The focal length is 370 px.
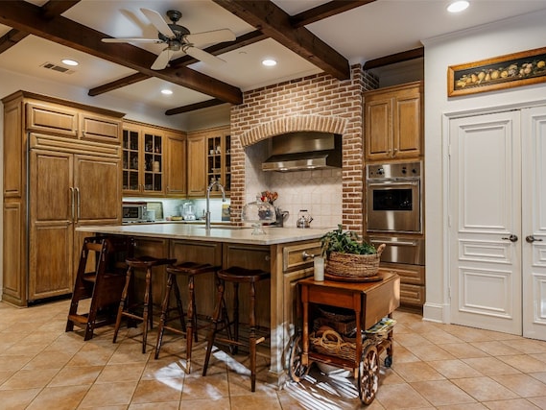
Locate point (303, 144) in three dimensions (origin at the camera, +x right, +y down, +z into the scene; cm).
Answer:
(43, -85, 516)

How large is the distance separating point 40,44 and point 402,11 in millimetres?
3636

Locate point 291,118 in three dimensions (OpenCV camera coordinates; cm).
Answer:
(24, -115, 488)

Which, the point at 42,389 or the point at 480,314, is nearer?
the point at 42,389

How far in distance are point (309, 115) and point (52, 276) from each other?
3.76 m

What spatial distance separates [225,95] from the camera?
510 cm

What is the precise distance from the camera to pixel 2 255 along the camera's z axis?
452cm

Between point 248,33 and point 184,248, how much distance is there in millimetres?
2171

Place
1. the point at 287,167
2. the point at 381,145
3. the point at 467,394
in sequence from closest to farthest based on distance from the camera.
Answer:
the point at 467,394 → the point at 381,145 → the point at 287,167

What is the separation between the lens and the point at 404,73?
4686 mm

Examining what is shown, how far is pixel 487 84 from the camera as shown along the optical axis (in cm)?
350

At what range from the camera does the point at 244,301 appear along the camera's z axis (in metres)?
2.99

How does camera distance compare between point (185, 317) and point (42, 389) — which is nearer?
point (42, 389)

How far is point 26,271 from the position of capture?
4.22 meters

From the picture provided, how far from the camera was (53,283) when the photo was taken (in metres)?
4.43

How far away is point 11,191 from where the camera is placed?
440 centimetres

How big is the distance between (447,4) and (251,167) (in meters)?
3.16

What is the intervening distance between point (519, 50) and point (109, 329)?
4.60m

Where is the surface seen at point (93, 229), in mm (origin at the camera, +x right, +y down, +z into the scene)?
(-1702, 237, 3454)

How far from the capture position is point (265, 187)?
566 centimetres

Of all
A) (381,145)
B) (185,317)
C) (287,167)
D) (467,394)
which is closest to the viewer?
(467,394)

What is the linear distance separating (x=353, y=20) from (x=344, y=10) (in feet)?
1.39

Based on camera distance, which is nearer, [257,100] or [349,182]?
[349,182]
